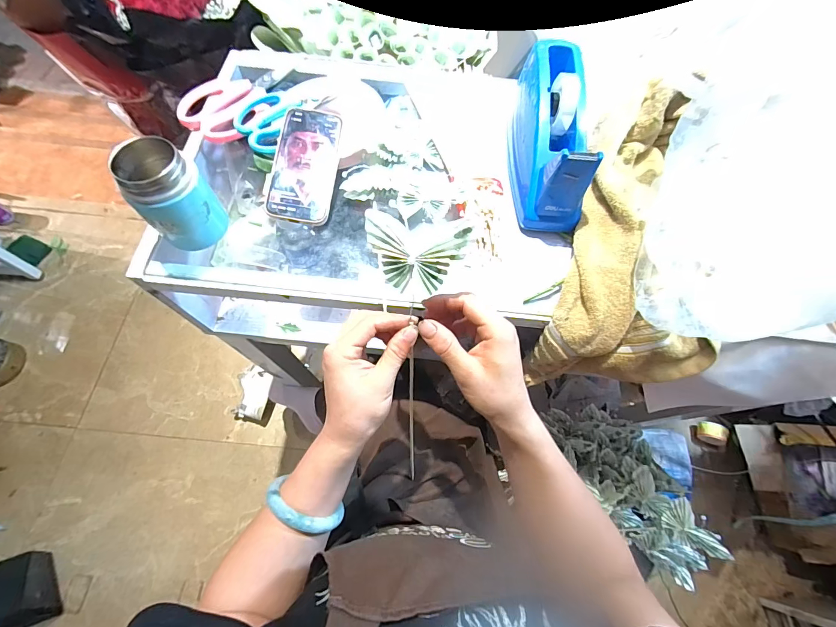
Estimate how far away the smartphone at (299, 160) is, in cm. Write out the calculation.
Opposite edges: (315, 110), (295, 222)
Physical span across the view ~ 13.8 cm
Span in pixels = sqrt((315 - 295)**2 + (222 - 110)**2) = 114 px
Focal length ~ 370 px
Distance from the camera = focal length * physical span / span in pixels = 370 * 13.8 / 114 = 44.8 cm
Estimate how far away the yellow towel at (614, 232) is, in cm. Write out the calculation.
Opposite edges: (651, 80), (687, 377)
Physical span across the view ~ 36.9 cm
Span in pixels = sqrt((687 - 651)**2 + (377 - 80)**2) = 299 px
Distance from the camera = focal length * physical span / span in pixels = 370 * 36.9 / 299 = 45.7 cm
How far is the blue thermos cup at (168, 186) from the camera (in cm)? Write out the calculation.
Opposite edges: (121, 142), (218, 242)
Physical span across the view ~ 14.5 cm
Span in pixels = sqrt((218 - 121)**2 + (242 - 142)**2) = 139 px
Distance from the camera = focal length * physical span / span in pixels = 370 * 14.5 / 139 = 38.6 cm
